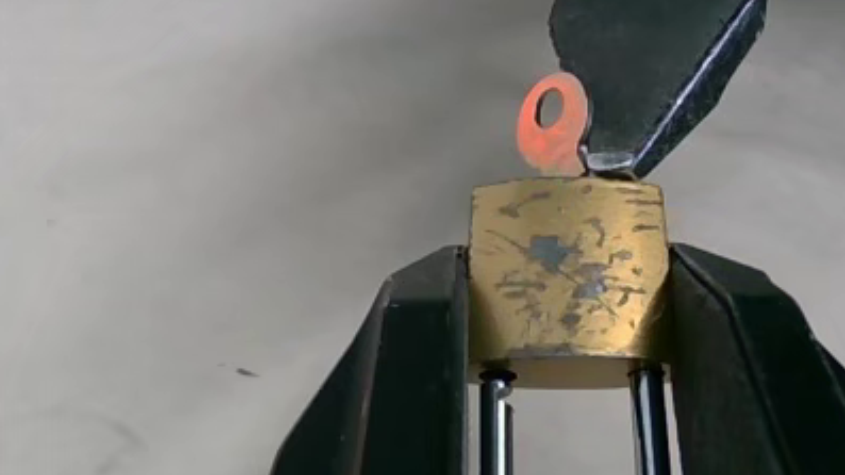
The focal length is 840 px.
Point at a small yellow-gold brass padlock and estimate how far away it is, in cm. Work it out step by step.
Location: (567, 250)
Endpoints: (568, 179), (568, 384)
Size in the image = 384 − 179 = 205 px
True size ≈ 2.5 cm
Depth = focal length × true size / size in the image = 840 × 2.5 / 205 = 10.2 cm
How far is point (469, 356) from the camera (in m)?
0.095
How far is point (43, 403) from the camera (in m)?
0.153
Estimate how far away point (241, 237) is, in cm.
18.9
